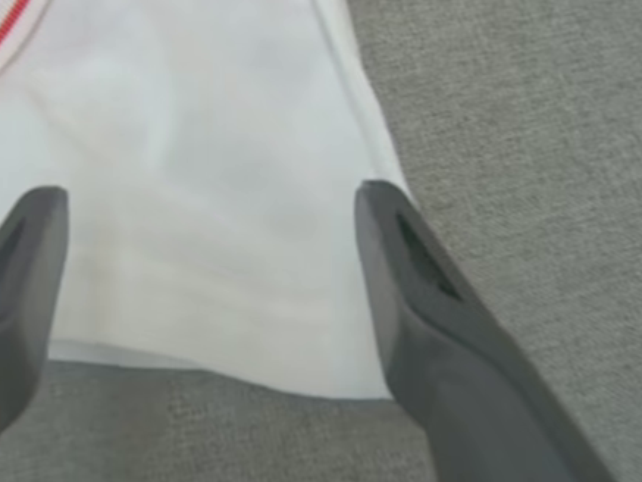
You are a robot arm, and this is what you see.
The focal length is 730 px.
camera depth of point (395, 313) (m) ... 0.093
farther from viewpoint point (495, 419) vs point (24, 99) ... point (24, 99)
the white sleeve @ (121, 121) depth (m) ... 0.141
